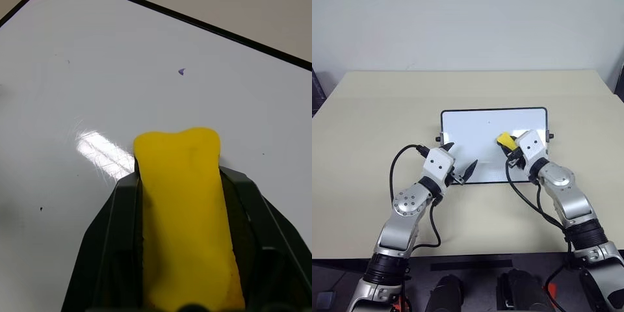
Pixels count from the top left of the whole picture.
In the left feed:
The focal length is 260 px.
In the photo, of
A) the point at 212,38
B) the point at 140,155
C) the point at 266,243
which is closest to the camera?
the point at 266,243

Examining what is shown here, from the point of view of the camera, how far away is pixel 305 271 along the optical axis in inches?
2.29

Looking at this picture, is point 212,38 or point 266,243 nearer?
point 266,243

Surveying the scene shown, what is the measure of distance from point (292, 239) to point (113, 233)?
46 millimetres

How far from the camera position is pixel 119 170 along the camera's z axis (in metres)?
0.113

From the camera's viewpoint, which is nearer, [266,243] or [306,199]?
[266,243]

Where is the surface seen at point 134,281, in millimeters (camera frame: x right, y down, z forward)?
(-5, 31, 63)

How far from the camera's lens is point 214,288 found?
73 millimetres

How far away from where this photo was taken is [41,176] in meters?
0.114

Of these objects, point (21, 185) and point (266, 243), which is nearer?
point (266, 243)

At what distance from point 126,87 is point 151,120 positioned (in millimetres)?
25

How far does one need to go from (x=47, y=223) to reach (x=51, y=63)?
92 millimetres

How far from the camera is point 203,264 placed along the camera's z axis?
0.251 feet

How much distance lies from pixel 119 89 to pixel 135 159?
0.158ft

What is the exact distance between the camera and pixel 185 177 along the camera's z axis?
0.303 ft

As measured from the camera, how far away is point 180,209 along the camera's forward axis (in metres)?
0.085

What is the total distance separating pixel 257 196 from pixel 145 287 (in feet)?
0.141

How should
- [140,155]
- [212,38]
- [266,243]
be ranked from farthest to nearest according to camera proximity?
[212,38]
[140,155]
[266,243]

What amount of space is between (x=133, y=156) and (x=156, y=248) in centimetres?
4.6

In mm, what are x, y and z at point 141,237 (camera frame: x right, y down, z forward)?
(-4, 24, 76)

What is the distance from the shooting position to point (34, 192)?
110 mm

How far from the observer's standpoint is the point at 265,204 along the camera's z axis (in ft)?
0.239

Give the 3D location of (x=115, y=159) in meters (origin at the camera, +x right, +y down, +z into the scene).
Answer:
(-0.018, 0.002, 0.116)
